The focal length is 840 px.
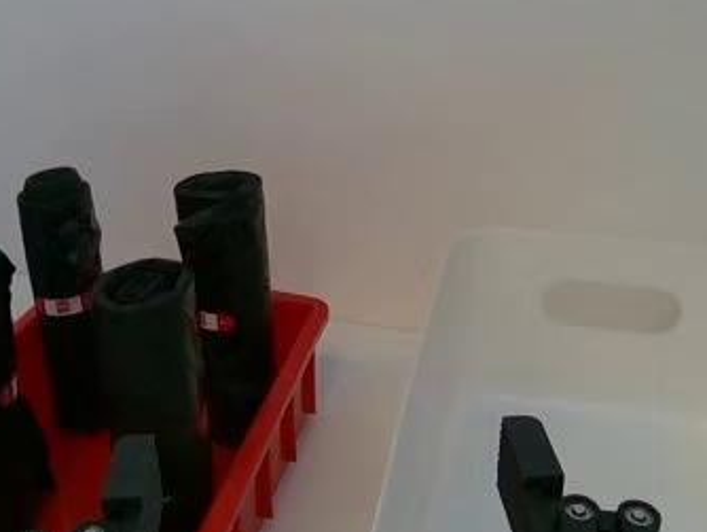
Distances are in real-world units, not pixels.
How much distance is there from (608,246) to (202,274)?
0.772 feet

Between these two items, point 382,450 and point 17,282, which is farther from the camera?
point 17,282

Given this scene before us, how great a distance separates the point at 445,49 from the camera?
1.720 feet

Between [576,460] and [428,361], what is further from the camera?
[576,460]

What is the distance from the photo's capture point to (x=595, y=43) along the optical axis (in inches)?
19.73

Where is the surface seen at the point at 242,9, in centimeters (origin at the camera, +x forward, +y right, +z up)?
(54.3, -7.4, 17.2)

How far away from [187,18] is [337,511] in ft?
1.09

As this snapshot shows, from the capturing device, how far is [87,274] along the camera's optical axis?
18.16 inches

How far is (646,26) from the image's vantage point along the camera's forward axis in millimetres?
490

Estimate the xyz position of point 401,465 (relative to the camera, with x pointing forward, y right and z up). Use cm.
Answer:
(35.0, 1.9, -8.1)

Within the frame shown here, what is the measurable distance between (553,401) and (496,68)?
0.21 meters

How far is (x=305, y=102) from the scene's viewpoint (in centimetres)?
56.3

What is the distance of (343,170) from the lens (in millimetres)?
580

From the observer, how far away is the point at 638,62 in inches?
19.72

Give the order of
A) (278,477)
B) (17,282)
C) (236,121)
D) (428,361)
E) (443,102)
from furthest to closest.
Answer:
1. (17,282)
2. (236,121)
3. (443,102)
4. (278,477)
5. (428,361)

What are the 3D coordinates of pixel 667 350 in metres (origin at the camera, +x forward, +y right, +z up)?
(0.507, 0.185, -0.049)

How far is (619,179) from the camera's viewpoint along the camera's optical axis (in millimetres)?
536

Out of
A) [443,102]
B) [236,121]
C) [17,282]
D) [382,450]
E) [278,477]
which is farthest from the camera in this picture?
[17,282]

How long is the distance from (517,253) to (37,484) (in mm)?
297

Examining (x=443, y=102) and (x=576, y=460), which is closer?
(x=576, y=460)

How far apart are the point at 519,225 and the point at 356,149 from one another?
12.1cm

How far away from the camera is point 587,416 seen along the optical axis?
1.722ft

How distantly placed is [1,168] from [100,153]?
95mm
